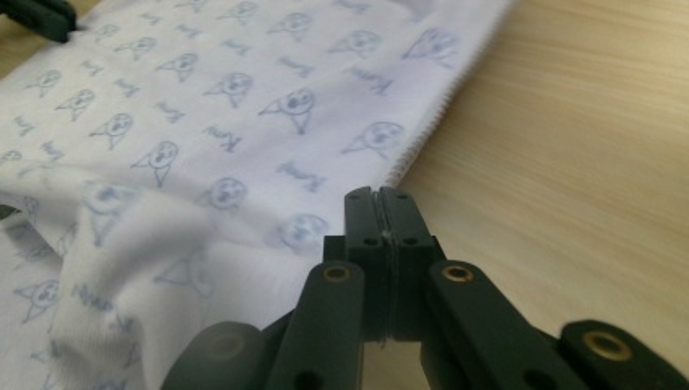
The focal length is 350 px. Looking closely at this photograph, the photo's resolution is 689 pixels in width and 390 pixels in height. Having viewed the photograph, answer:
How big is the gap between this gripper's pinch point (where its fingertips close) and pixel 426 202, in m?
0.049

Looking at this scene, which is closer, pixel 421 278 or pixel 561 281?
pixel 421 278

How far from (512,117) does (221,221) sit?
14.0 cm

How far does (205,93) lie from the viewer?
0.673ft

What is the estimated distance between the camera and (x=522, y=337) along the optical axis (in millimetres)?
54

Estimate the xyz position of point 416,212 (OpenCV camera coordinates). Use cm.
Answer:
(1.9, 0.5, 9.1)

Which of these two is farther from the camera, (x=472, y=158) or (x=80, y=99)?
(x=80, y=99)

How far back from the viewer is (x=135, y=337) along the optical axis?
0.119 metres

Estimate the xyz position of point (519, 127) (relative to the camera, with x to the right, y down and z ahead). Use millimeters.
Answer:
(79, -30, 159)

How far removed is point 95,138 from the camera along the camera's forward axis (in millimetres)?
207

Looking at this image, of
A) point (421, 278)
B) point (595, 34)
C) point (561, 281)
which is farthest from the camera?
point (595, 34)

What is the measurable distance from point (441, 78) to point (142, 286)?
15.2cm

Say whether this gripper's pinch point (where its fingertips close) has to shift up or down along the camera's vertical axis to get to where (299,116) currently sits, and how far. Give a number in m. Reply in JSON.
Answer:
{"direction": "up", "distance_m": 0.046}

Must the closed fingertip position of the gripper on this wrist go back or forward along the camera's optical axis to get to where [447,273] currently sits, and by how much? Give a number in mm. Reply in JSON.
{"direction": "back", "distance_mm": 41}

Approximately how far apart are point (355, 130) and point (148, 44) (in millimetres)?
184

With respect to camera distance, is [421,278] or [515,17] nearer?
[421,278]

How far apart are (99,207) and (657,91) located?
253mm

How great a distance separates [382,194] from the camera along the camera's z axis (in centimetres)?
10.6

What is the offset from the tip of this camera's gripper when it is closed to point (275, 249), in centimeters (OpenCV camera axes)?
(-3.5, 1.5, 2.5)

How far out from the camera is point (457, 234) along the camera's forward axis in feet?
0.465

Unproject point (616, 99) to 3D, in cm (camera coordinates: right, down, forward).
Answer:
(12.0, -4.2, 15.5)

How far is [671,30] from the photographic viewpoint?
0.167 m

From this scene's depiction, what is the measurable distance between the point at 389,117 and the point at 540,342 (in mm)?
123

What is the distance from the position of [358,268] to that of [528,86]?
0.482 ft

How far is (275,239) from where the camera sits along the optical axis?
0.140m

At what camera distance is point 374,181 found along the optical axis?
13.8cm

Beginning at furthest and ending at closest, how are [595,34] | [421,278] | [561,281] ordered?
[595,34]
[561,281]
[421,278]
